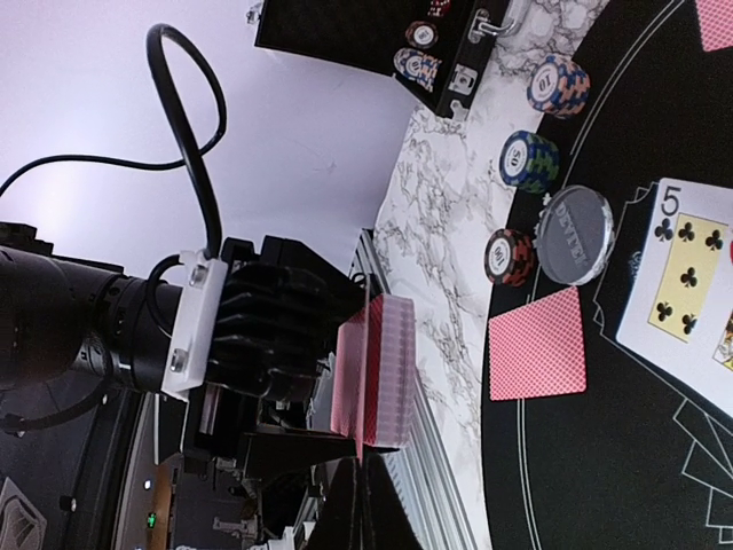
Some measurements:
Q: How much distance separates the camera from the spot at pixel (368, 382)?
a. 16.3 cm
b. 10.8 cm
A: a
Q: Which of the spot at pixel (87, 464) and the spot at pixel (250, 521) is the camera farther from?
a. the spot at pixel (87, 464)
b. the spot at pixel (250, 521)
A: a
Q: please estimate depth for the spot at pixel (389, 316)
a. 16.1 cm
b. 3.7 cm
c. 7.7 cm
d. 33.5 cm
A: a
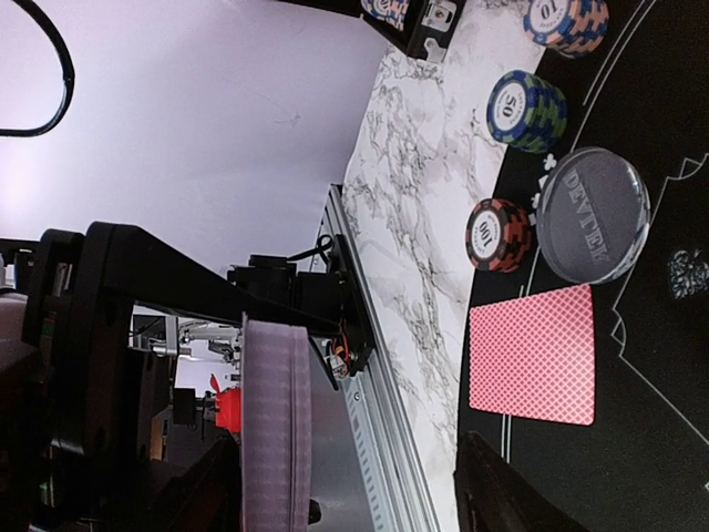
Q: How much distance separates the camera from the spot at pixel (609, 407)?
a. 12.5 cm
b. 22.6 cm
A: a
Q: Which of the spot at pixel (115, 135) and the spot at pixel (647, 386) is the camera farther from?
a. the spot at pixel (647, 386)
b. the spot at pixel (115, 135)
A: b
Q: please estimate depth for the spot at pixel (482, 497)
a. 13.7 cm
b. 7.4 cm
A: b
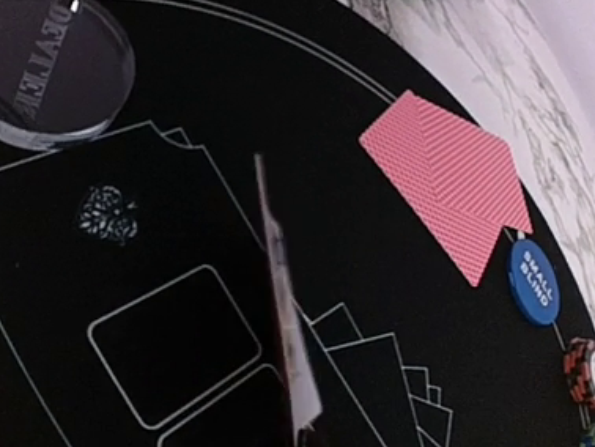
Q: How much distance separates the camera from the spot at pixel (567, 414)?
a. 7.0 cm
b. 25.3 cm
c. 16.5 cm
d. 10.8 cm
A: b
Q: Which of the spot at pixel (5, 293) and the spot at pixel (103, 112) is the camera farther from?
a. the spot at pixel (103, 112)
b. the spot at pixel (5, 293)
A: a
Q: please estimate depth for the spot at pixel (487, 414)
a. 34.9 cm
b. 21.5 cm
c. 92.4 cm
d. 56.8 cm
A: b
